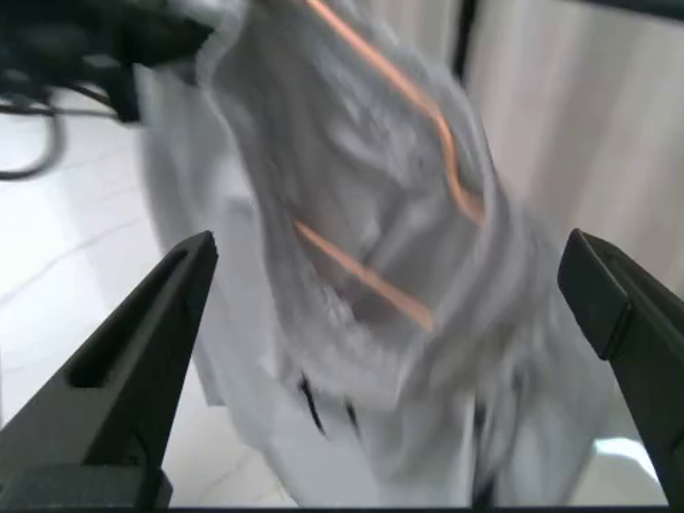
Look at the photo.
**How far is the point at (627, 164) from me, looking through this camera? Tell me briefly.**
102.1 centimeters or so.

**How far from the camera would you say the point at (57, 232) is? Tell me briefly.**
185.7 centimeters or so.

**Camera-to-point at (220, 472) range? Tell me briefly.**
Close to 113.8 centimeters.

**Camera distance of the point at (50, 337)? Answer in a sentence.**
It's roughly 144.2 centimeters from the lens.

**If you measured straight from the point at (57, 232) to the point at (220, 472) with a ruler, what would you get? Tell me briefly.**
126.8 centimeters

